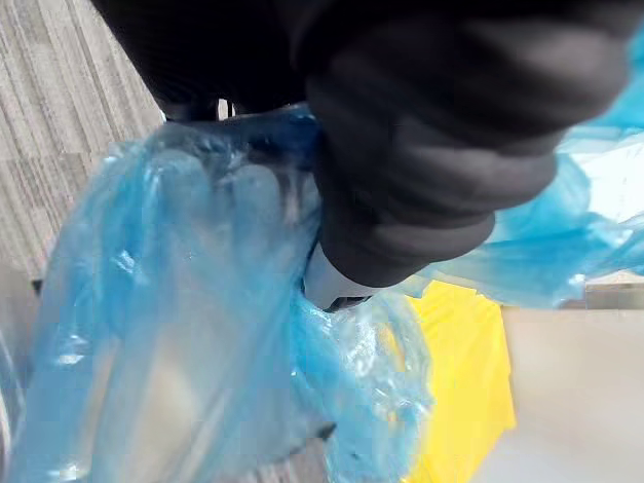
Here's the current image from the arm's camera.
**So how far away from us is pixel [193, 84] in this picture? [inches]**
3.3 in.

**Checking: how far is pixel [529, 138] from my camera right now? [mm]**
47 mm.

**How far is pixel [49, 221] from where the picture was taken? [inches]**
20.3 in.

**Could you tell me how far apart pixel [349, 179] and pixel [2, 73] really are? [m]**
0.707 m.

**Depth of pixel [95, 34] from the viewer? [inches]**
22.7 in.

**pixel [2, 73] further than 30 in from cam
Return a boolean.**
False

